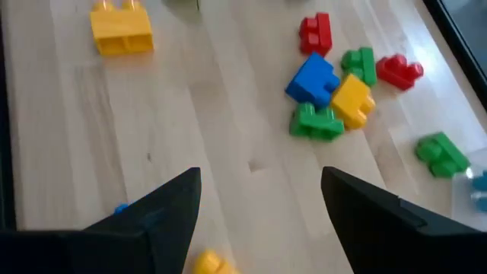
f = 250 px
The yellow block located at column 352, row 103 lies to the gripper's right.
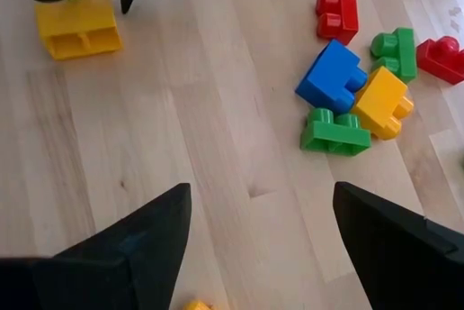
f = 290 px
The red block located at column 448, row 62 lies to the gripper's right.
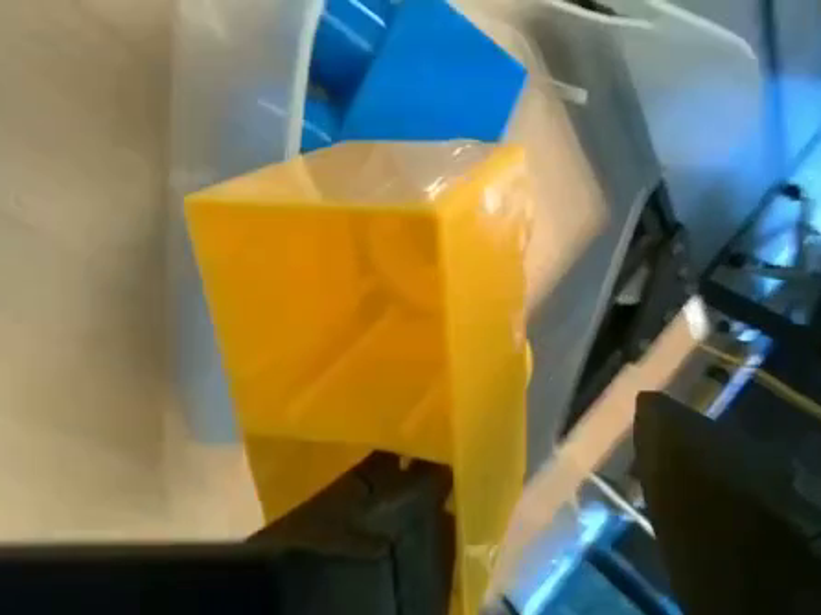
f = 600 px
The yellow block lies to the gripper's left.
